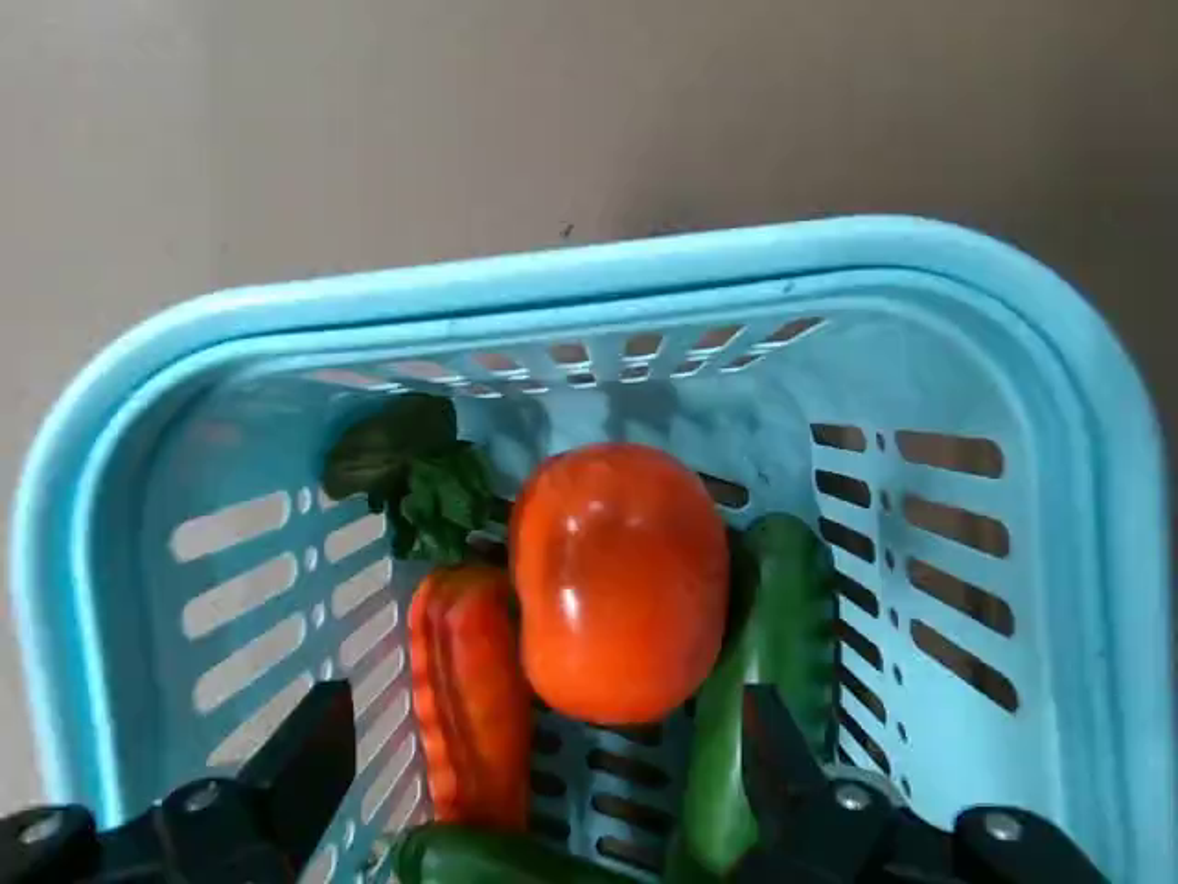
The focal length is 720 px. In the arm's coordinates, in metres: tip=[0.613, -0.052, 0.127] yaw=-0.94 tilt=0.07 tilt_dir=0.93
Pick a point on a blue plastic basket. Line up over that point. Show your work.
Blue plastic basket: at (893, 378)
Spot straight below the gripper: (564, 633)
Error right in the picture ≈ 0.084 m
Error up in the picture ≈ 0.069 m
Picture right, in the arm's axes = (cos(yaw), sin(yaw)) = (cos(-0.94), sin(-0.94)) = (0.590, -0.808)
Picture up, in the arm's axes = (-sin(yaw), cos(yaw)) = (0.808, 0.590)
Move = error right × picture right + error up × picture up = 0.084 × (0.590, -0.808) + 0.069 × (0.808, 0.590) = (0.105, -0.027) m
Goal = tip + move = (0.613, -0.052) + (0.105, -0.027) = (0.718, -0.079) m
Distance to move = √(0.105² + (-0.027)²) = 0.108 m
Lined up to begin with (within 0.02 m)? 0.108 ≥ 0.02, so no
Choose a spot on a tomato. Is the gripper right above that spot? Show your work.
Tomato: at (615, 544)
Spot straight below the gripper: (564, 633)
Error right in the picture ≈ 0.015 m
Error up in the picture ≈ 0.024 m
Picture right, in the arm's axes = (cos(yaw), sin(yaw)) = (cos(-0.94), sin(-0.94)) = (0.590, -0.808)
Picture up, in the arm's axes = (-sin(yaw), cos(yaw)) = (0.808, 0.590)
Move = error right × picture right + error up × picture up = 0.015 × (0.590, -0.808) + 0.024 × (0.808, 0.590) = (0.028, 0.002) m
Goal = tip + move = (0.613, -0.052) + (0.028, 0.002) = (0.641, -0.050) m
Distance to move = √(0.028² + 0.002²) = 0.028 m
Lined up (within 0.02 m)? 0.028 ≥ 0.02, so no
